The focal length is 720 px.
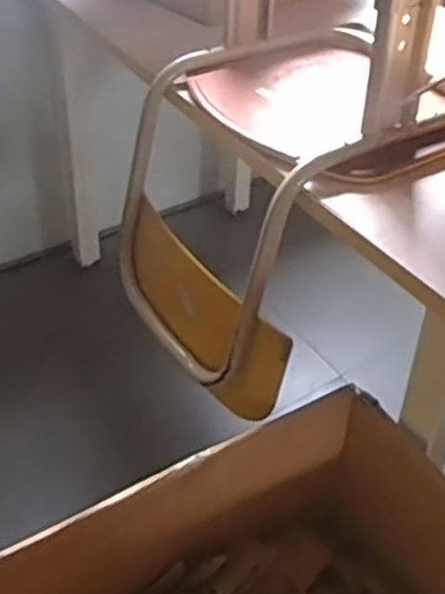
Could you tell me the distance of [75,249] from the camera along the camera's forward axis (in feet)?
5.891

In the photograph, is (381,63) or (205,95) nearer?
(381,63)

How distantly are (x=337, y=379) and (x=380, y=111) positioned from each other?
35.60 inches

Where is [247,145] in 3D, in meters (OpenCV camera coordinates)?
(0.029, -0.176, 0.820)

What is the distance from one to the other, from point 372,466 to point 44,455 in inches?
44.11

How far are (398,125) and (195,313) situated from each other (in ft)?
1.240

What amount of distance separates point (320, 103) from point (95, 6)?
46.5cm

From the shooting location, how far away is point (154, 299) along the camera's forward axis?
1035mm

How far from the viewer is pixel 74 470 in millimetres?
1837

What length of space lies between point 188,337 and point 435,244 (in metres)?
0.414

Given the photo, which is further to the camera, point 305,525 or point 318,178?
point 305,525

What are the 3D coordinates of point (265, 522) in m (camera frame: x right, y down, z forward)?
(0.061, 0.301, 1.033)

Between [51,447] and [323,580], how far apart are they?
3.445ft

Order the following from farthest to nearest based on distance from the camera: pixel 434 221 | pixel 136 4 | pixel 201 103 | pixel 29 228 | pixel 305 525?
pixel 29 228, pixel 136 4, pixel 305 525, pixel 201 103, pixel 434 221

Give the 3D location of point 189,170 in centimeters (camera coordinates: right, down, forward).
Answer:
(-8.9, -34.6, 194.6)

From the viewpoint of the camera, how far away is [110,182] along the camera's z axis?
5.487 feet

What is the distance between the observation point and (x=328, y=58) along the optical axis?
99.4 cm

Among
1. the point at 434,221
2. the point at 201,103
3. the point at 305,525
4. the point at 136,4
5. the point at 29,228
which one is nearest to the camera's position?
the point at 434,221

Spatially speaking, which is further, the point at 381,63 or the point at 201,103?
the point at 201,103

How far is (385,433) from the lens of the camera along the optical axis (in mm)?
874

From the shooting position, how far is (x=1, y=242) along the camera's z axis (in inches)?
70.25

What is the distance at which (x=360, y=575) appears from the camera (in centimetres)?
97.1

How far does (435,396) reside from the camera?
2.663 ft
